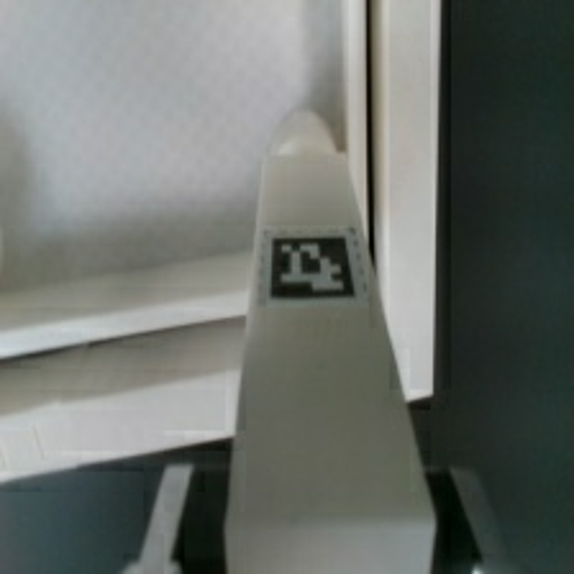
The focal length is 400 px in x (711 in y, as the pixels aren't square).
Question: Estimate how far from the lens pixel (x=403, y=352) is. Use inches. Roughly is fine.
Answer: Looks like 7 in.

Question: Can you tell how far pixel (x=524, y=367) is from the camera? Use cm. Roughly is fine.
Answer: It's roughly 22 cm from the lens.

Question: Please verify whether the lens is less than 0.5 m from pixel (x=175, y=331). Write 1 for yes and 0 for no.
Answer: 1

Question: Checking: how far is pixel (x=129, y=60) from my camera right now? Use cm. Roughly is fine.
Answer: 18 cm, roughly.

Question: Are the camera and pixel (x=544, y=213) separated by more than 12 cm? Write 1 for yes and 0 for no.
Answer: 1

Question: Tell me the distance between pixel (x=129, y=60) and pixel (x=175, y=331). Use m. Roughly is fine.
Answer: I get 0.07 m.

